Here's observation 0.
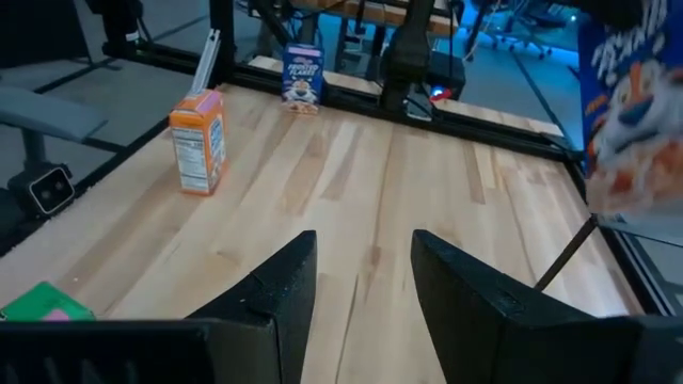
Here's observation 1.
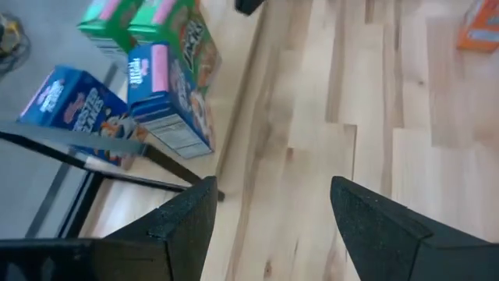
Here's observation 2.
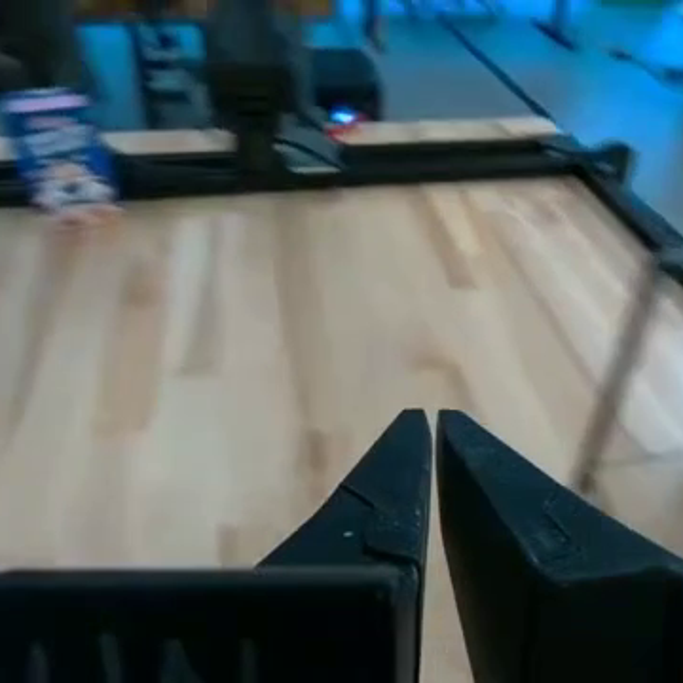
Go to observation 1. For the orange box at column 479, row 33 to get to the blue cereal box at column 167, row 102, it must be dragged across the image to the left.
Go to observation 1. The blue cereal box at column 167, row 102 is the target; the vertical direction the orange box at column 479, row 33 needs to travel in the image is down.
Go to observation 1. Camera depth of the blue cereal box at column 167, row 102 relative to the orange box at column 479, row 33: closer.
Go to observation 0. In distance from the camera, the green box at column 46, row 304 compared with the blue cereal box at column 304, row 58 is closer.
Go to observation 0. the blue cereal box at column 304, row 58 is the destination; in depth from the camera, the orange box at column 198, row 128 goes farther
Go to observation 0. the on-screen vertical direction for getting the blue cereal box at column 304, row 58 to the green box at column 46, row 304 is down
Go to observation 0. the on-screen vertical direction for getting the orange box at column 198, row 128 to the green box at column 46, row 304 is down
